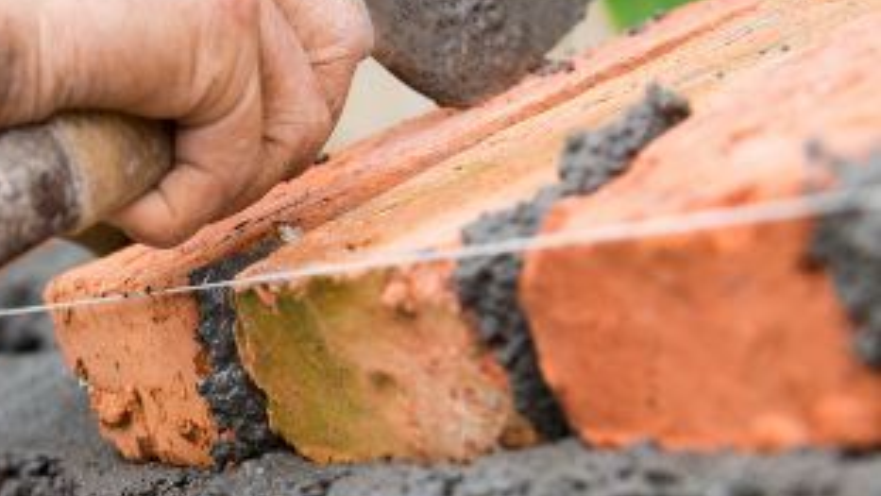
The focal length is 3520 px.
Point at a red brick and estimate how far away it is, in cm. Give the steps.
Position in the image: (165, 330)
Edges: (92, 392), (562, 75)
Apparent size = sqrt((562 - 92)^2 + (392 - 75)^2) = 567 px
Real size: about 16.2 cm
Depth = focal length * real size / apparent size = 3520 * 16.2 / 567 = 100.6 cm
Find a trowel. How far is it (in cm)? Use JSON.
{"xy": [426, 1], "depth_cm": 103.1}
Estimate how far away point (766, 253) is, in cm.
73.9
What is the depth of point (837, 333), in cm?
73.4
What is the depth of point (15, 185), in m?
0.869
